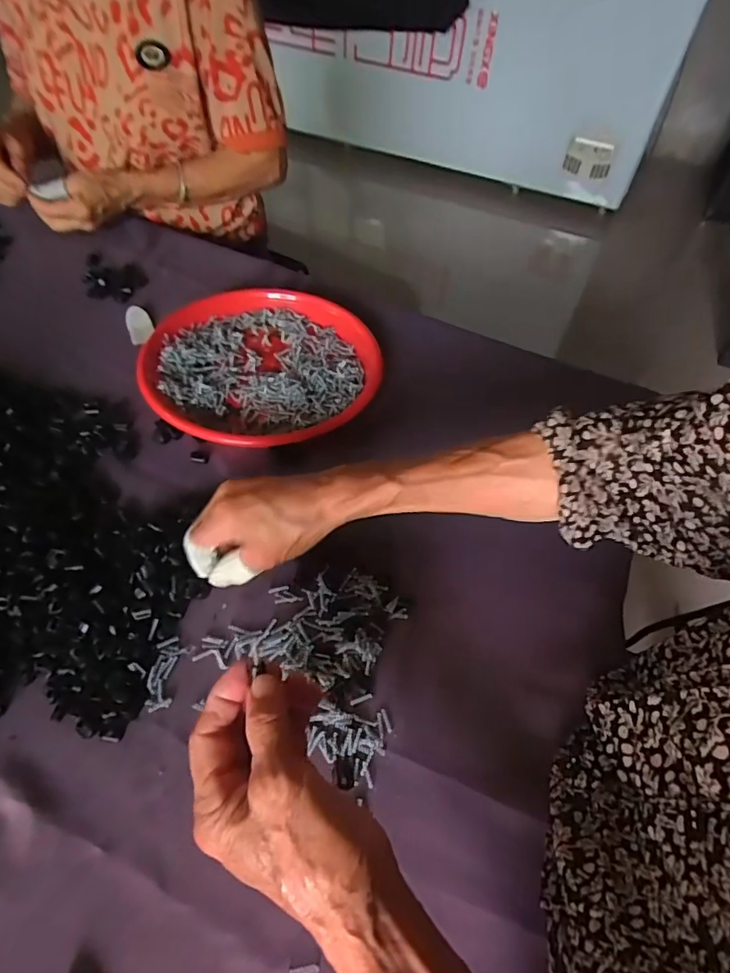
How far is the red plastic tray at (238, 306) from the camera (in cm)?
54.6
